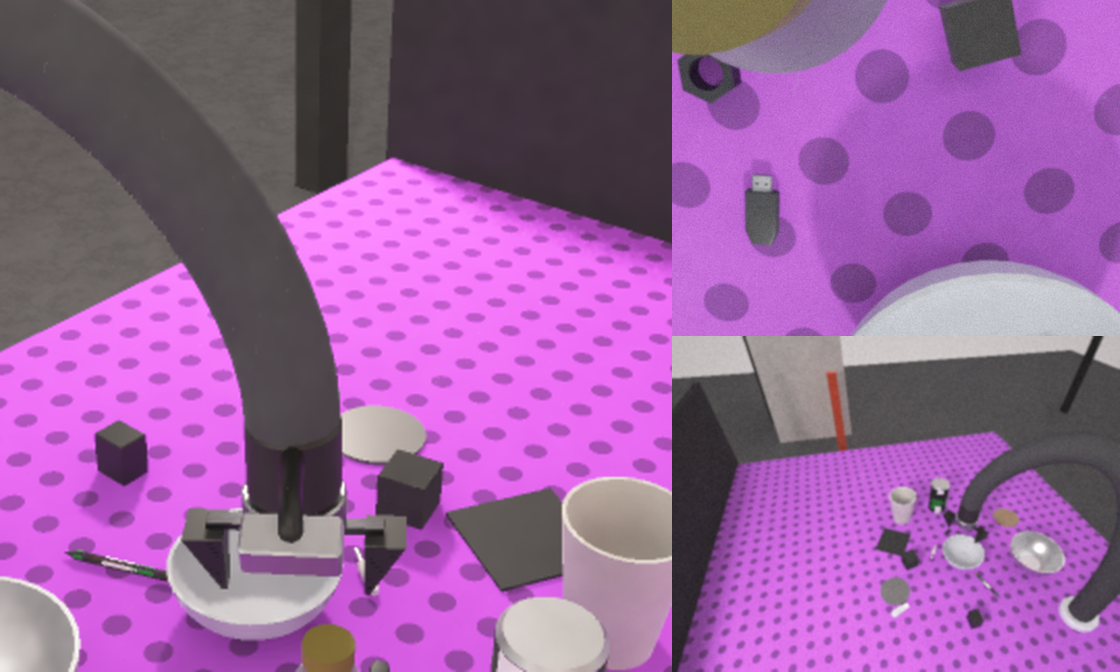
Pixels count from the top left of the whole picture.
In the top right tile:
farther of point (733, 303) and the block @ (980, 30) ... Point (733, 303)
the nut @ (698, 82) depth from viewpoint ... 17.6 centimetres
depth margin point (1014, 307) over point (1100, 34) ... 3.8 centimetres
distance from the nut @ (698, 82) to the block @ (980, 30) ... 10.4 centimetres
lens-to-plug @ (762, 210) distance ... 19.6 centimetres
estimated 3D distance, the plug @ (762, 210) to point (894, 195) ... 5.5 centimetres
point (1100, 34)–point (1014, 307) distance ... 12.0 centimetres
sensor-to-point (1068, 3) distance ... 17.5 centimetres
